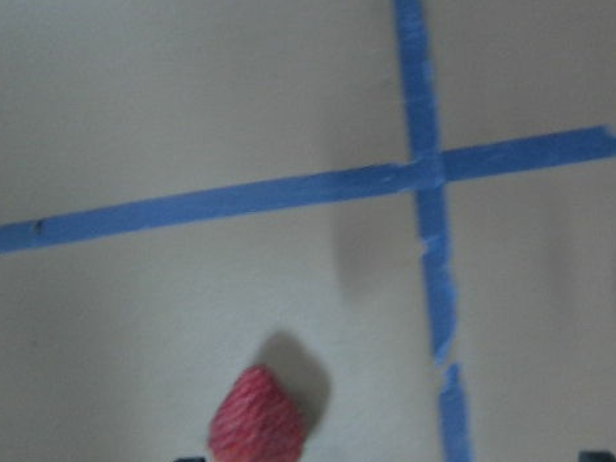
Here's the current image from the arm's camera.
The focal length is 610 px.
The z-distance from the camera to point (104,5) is 20 cm.
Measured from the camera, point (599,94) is 18 cm away.
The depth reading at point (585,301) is 18 cm.
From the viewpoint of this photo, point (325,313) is 20 cm away.
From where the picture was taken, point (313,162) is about 20 cm away.
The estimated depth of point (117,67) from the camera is 21 cm.
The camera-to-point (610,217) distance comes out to 18 cm.
